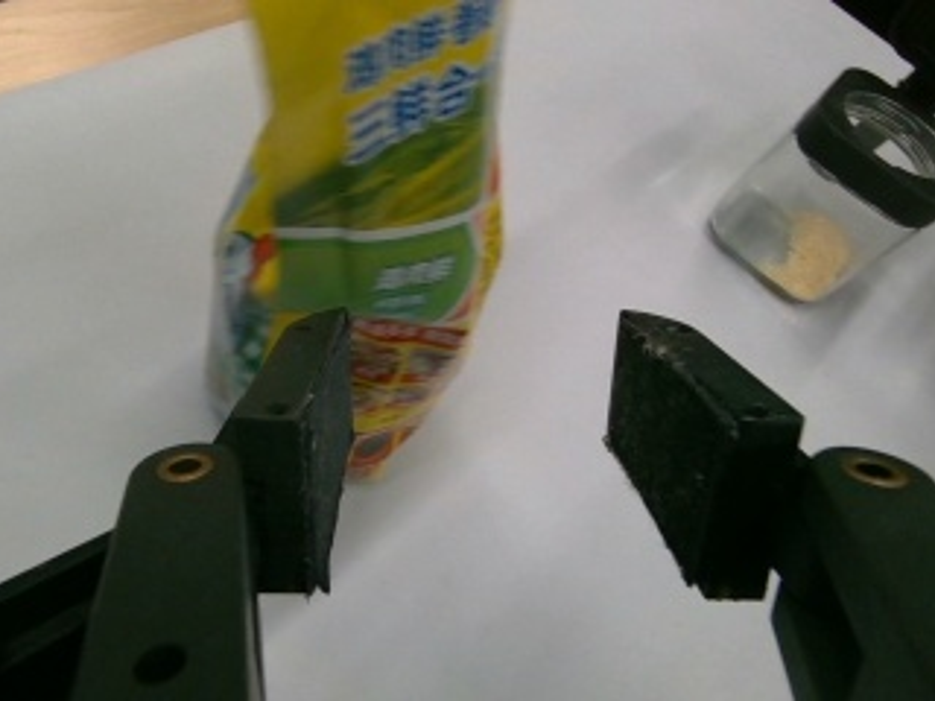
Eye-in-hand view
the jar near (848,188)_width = 2.7 inches
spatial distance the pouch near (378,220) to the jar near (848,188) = 9.9 inches
